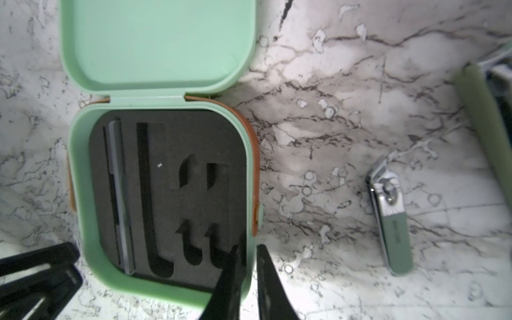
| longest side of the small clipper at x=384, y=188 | 6 centimetres. |
